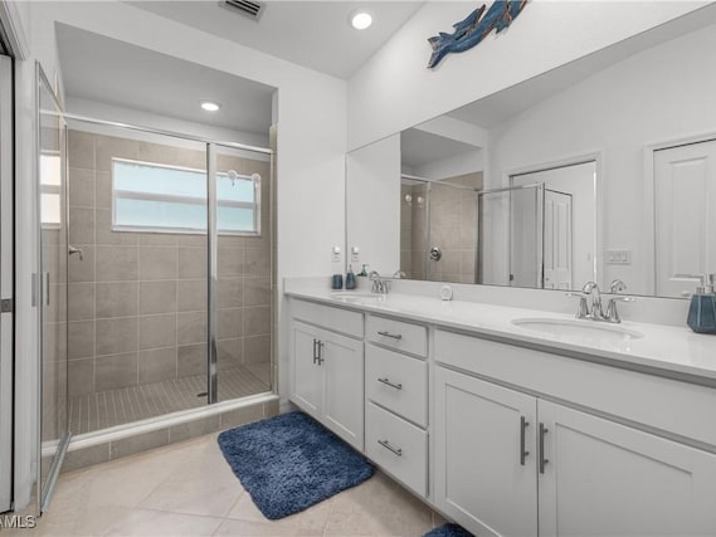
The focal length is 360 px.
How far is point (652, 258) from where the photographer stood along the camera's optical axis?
1341mm

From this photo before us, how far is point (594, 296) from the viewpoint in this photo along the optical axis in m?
1.44

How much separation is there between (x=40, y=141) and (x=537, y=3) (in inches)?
88.5

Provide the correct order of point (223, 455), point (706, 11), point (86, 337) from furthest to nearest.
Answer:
point (86, 337) → point (223, 455) → point (706, 11)

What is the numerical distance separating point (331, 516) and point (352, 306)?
0.91m

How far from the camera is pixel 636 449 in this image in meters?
0.90

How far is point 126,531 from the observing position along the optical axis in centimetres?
141

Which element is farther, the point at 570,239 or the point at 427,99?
the point at 427,99

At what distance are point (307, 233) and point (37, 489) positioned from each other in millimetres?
1903

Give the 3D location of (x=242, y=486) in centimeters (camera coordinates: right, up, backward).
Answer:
(-55, -103, -169)

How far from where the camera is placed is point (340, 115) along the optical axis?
9.19ft

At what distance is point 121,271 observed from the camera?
2.65m

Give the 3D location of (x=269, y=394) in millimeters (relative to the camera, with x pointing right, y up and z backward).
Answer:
(-615, -877, -2496)

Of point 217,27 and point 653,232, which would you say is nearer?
point 653,232

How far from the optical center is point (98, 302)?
2.53 m

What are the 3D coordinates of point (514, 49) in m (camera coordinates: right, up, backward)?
(0.75, 1.05, -1.74)

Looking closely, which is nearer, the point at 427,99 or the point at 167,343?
the point at 427,99

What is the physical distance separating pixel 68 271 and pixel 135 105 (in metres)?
1.46

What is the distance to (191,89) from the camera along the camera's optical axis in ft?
8.43

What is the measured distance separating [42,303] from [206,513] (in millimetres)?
1132

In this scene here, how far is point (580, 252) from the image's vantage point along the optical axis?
1.54 meters

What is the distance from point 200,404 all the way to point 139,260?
1212 millimetres

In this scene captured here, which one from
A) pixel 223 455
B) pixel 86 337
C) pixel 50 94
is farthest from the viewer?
pixel 86 337
